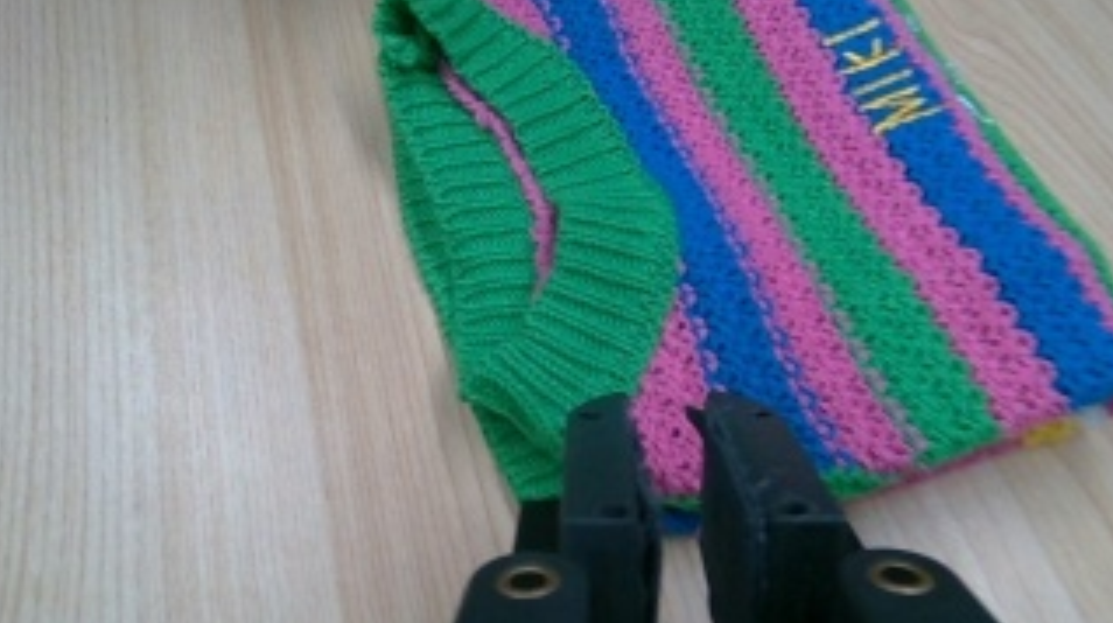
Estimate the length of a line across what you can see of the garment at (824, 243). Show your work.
Physical size ≈ 14.1 cm
Edges: (411, 243), (1093, 243)
Size in the image = 1093 - 411 = 682 px
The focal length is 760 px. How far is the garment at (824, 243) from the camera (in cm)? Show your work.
Depth = focal length × physical size / size in the image = 760 × 14.1 / 682 = 15.7 cm
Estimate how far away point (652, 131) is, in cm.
17.2
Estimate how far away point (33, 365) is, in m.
0.14
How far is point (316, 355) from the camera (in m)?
0.15
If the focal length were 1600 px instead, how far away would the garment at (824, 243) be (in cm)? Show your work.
Depth = focal length × physical size / size in the image = 1600 × 14.1 / 682 = 33.1 cm
